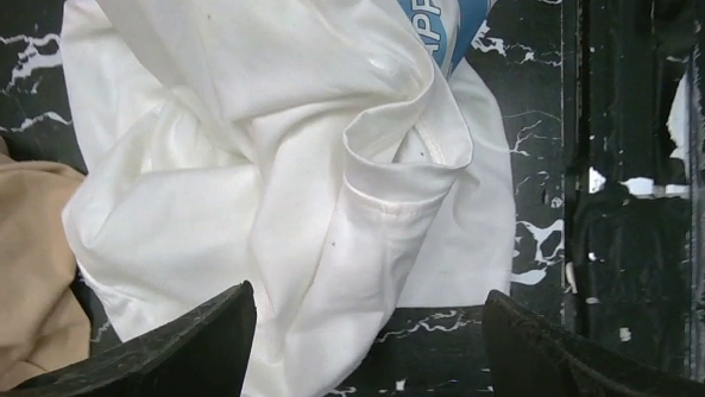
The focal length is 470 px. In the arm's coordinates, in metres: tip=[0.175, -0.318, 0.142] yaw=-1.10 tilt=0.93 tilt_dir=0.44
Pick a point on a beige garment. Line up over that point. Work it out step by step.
Beige garment: at (43, 320)
Spot straight below the gripper: (363, 294)
Error right in the picture ≈ -0.172 m
Error up in the picture ≈ -0.019 m
Picture right, in the arm's axes = (cos(yaw), sin(yaw)) = (cos(-1.10), sin(-1.10)) = (0.454, -0.891)
Picture up, in the arm's axes = (-sin(yaw), cos(yaw)) = (0.891, 0.454)
Move = error right * picture right + error up * picture up = -0.172 * (0.454, -0.891) + (-0.019) * (0.891, 0.454) = (-0.095, 0.145) m
Target = tip + move = (0.175, -0.318) + (-0.095, 0.145) = (0.080, -0.173) m
Distance to move = sqrt((-0.095)^2 + 0.145^2) = 0.173 m
Already lined up (within 0.02 m)? 0.173 >= 0.02, so no
